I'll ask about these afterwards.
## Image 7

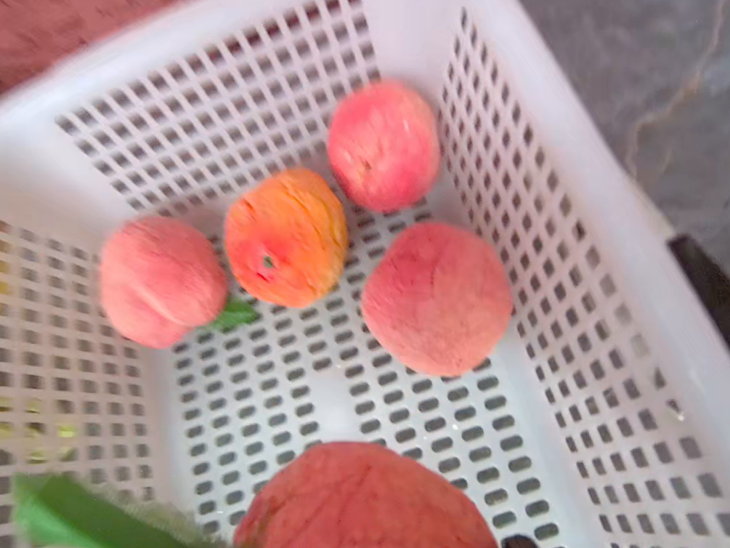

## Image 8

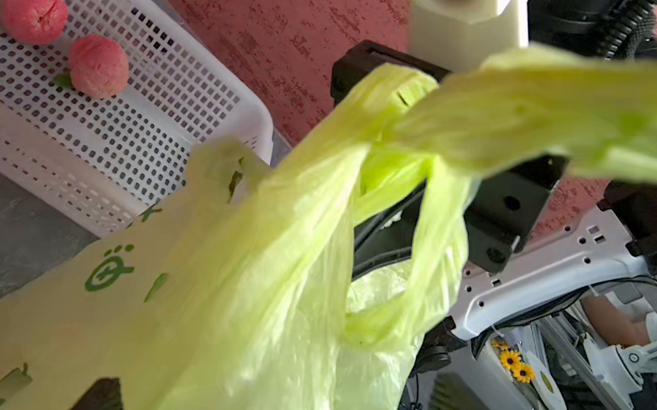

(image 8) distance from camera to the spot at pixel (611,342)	1405 mm.
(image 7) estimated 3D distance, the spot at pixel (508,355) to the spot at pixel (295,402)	115 mm.
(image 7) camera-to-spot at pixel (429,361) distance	221 mm.
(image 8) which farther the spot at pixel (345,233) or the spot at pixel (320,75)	The spot at pixel (320,75).
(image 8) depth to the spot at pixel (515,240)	200 mm.
